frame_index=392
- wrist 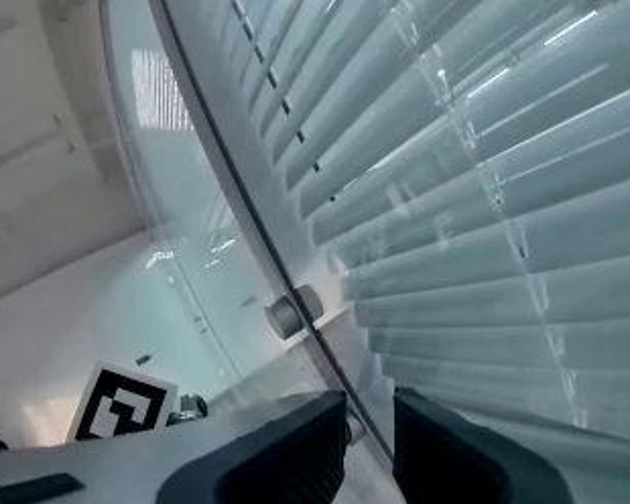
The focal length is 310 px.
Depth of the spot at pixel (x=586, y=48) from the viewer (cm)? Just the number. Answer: 5
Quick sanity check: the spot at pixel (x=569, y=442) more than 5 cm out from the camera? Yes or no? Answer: yes
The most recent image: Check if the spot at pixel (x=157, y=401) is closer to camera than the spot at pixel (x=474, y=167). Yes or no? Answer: no
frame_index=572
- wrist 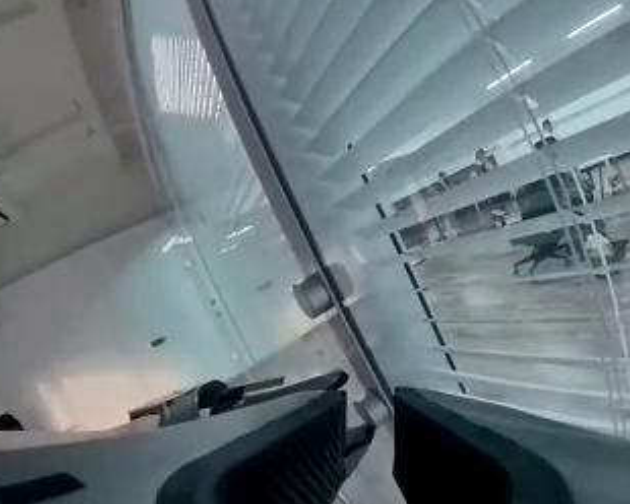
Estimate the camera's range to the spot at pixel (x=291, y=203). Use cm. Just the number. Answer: 22
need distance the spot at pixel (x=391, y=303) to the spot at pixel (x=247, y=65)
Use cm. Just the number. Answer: 20
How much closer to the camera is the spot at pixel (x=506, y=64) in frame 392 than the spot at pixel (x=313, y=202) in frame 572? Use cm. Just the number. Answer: 14
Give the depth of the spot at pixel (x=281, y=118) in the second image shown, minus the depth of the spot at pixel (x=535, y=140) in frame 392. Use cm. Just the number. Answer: 13
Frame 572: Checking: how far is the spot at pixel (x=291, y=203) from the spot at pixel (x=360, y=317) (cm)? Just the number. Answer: 10
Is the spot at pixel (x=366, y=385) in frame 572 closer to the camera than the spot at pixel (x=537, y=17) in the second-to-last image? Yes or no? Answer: no
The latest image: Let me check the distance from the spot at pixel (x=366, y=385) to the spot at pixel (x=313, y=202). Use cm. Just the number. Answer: 15
